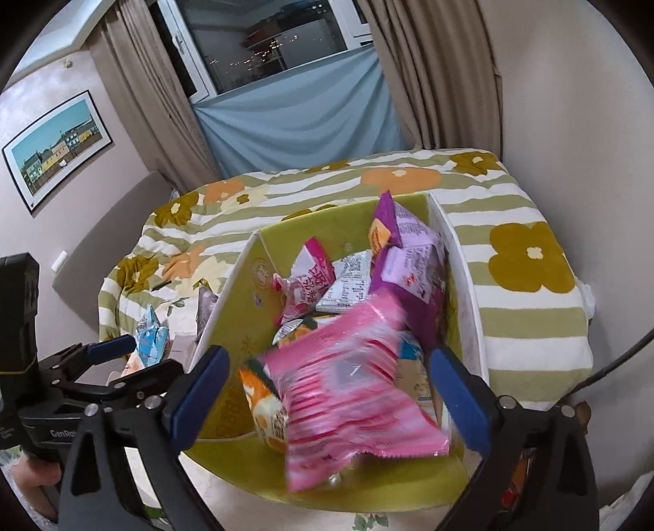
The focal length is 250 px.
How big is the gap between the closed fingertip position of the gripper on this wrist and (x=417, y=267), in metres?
0.108

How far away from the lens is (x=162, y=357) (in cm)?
38.6

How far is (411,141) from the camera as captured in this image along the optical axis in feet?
3.800

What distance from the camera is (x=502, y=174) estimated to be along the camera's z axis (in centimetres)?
71.7

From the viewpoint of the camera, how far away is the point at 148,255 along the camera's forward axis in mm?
1025

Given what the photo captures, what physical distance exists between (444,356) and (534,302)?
0.518m

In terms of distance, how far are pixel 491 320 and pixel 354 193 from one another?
2.097ft

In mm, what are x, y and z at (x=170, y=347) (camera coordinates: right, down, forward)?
(-299, 130, 394)

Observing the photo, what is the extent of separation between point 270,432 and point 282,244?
0.814 ft

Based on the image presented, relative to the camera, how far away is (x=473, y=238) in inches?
23.34

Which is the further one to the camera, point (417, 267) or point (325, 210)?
point (325, 210)

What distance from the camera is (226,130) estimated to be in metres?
1.329

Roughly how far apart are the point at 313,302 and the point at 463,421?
0.274 meters

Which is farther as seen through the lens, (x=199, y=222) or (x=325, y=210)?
(x=199, y=222)

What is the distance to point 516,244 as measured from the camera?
52.0 cm

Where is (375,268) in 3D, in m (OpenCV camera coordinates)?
(0.038, -0.008, 0.201)

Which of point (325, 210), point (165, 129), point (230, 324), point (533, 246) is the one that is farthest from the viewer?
point (165, 129)

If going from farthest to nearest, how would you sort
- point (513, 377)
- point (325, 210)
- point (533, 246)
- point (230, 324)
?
point (533, 246)
point (513, 377)
point (325, 210)
point (230, 324)

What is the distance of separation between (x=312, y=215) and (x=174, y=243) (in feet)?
3.552

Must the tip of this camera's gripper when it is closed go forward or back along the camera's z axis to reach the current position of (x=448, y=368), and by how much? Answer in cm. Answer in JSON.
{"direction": "back", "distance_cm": 3.8}

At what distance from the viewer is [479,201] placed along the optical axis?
26.41 inches

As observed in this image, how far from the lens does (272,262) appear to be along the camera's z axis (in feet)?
1.197

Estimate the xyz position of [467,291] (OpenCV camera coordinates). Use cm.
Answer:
(10.7, 1.0, 17.2)

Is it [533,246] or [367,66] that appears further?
[367,66]

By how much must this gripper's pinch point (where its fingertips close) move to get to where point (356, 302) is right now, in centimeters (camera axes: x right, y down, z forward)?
(2.8, -1.1, 13.7)

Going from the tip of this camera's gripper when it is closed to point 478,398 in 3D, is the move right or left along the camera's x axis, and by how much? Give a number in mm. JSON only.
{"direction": "right", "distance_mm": 50}

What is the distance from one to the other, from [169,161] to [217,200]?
60.6 cm
